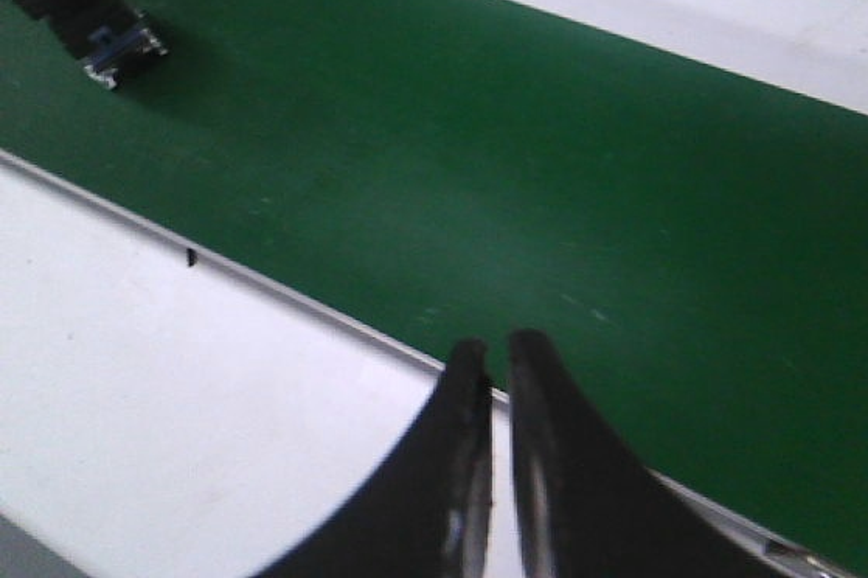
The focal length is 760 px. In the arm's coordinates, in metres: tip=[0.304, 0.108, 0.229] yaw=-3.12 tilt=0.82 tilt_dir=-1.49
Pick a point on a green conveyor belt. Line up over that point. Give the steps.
Green conveyor belt: pixel (753, 263)
Going straight down, the gripper lands at: (542, 486)
Gap right in the image ≈ 0.077 m
Gap up in the image ≈ 0.070 m
Image right, in the arm's axes = (cos(yaw), sin(yaw)) = (cos(-3.12), sin(-3.12)) = (-1.000, -0.022)
Image up, in the arm's axes = (-sin(yaw), cos(yaw)) = (0.022, -1.000)
Move = gap right · image right + gap up · image up = 0.077 · (-1.000, -0.022) + 0.070 · (0.022, -1.000) = (-0.075, -0.072) m
Target = tip + move = (0.304, 0.108) + (-0.075, -0.072) = (0.229, 0.036) m
Length of the move = √((-0.075)² + (-0.072)²) = 0.104 m
Already lined up (within 0.02 m)? 0.104 ≥ 0.02, so no
